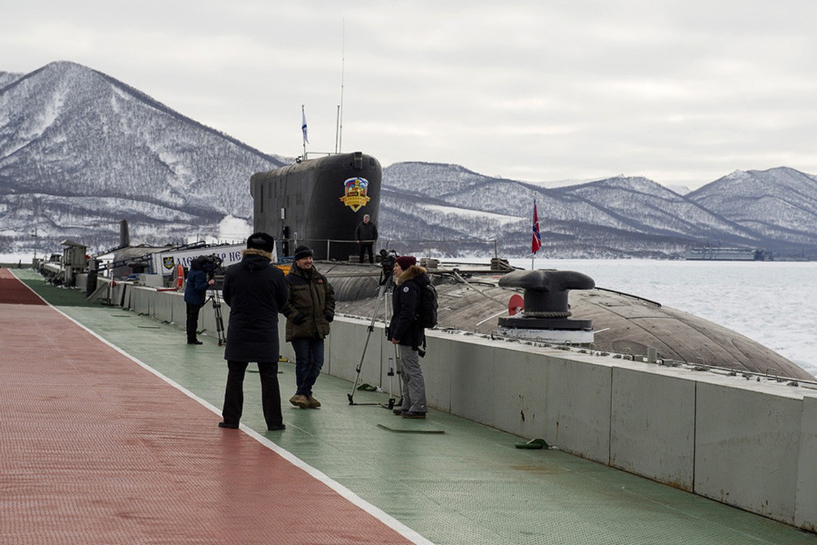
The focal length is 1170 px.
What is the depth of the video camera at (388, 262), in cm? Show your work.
Edges: (389, 249), (389, 274)
True span ≈ 31.0 cm
Span in the image = 274 − 249 = 25 px
Depth = focal length × true span / span in the image = 1170 × 31.0 / 25 = 1450.8 cm
